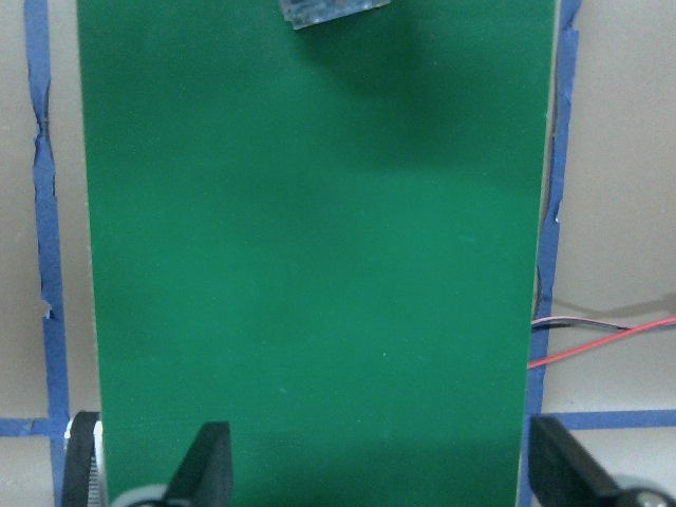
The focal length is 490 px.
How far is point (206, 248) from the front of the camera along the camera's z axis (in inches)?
6.33

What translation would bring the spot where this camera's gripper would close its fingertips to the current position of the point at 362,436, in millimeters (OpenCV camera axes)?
(-4, 8, 16)

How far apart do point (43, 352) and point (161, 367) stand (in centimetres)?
11.0

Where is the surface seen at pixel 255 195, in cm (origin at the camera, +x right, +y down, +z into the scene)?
(-2.8, -1.9, 16.0)

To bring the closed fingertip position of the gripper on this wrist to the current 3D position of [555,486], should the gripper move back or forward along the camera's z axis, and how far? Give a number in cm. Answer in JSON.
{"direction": "back", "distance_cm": 3.3}

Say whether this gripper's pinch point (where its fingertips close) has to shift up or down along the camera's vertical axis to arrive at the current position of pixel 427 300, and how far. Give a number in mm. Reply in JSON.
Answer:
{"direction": "up", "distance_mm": 41}

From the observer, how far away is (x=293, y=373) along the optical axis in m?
0.170

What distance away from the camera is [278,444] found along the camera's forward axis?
0.571 ft

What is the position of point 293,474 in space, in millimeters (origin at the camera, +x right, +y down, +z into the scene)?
(-17, 79, 177)

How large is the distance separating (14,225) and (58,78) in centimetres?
7.1

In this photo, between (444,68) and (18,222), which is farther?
(18,222)

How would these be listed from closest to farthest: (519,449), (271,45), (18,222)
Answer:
(271,45)
(519,449)
(18,222)

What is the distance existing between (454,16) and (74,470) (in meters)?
0.222

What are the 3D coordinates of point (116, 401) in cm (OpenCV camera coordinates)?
(-7.6, 5.0, 16.6)

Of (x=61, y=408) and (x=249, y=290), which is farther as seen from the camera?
(x=61, y=408)

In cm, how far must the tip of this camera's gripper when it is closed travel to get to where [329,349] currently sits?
3.1

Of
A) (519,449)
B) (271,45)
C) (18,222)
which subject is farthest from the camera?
(18,222)

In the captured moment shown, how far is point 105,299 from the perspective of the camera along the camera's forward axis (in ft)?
0.524

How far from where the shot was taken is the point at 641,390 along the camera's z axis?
0.259 m

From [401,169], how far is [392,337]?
5.8 cm

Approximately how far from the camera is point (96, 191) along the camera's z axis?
0.506 ft

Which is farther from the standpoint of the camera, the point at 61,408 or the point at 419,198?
the point at 61,408

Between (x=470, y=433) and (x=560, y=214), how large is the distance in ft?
0.400

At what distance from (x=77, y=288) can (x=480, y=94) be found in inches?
7.79

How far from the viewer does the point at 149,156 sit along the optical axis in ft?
0.506

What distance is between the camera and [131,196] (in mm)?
156

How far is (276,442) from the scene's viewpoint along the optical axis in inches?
6.85
